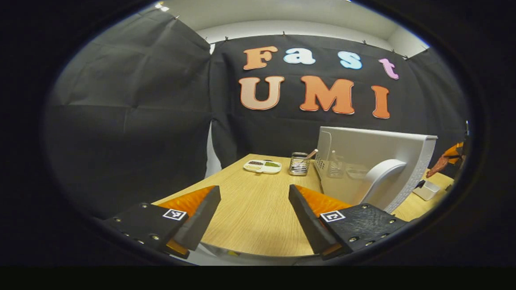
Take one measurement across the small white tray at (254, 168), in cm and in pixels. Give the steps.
Real size ≈ 17.1 cm
Edge pixels: (244, 165), (281, 168)
Apparent size = √((281 - 244)² + (168 - 165)²) = 37 px
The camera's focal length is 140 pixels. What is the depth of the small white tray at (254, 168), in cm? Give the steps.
Depth = focal length · real size / apparent size = 140 · 17.1 / 37 = 64.7 cm
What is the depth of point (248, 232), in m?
0.216
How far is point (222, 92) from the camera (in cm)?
112.1
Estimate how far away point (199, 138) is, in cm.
102.6
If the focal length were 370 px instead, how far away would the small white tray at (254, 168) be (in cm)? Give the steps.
Depth = focal length · real size / apparent size = 370 · 17.1 / 37 = 171.0 cm
